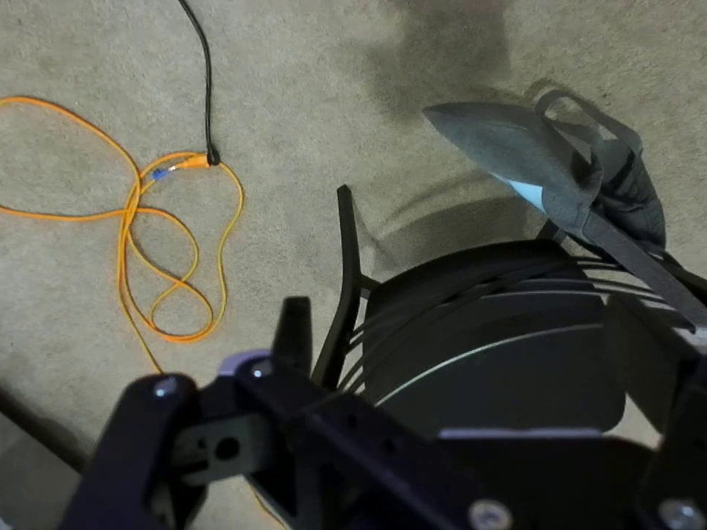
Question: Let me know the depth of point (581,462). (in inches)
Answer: 3.5 inches

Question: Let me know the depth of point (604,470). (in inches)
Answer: 3.4 inches

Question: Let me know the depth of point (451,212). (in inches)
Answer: 52.1 inches

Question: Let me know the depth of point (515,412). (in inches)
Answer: 38.1 inches

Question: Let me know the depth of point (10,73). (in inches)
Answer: 46.4 inches

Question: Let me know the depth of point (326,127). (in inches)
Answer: 48.5 inches

